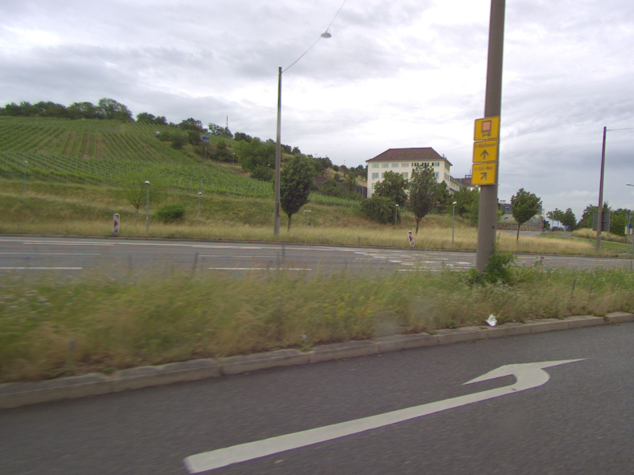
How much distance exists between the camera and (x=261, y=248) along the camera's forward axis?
58.2 ft

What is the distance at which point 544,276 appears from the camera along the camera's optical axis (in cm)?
957

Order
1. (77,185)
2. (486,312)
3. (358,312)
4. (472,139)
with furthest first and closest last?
(77,185) → (472,139) → (486,312) → (358,312)

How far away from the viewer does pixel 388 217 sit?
228ft

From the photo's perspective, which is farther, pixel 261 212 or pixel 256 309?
pixel 261 212

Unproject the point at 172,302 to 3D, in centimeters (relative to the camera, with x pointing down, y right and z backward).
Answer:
(88, -200, -617)

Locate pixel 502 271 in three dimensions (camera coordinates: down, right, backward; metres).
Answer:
(0.69, 3.91, -8.75)

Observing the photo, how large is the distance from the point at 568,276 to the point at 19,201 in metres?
49.0

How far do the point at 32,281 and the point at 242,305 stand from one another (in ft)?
10.6

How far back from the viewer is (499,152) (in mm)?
8543

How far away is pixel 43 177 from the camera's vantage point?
208ft

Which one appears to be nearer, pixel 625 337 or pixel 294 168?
pixel 625 337

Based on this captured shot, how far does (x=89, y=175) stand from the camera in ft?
223

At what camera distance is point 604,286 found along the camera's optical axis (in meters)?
9.30

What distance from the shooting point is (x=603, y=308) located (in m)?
7.87

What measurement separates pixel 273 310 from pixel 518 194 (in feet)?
151

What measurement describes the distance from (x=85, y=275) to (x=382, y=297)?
175 inches

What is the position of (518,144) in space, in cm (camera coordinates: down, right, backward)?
(-180, 405, -832)

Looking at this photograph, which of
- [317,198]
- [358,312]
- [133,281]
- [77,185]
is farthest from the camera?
[317,198]

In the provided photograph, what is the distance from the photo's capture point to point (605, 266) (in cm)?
1184

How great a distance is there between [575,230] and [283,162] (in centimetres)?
6154

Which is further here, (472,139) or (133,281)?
(472,139)

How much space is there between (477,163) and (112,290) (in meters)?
7.12
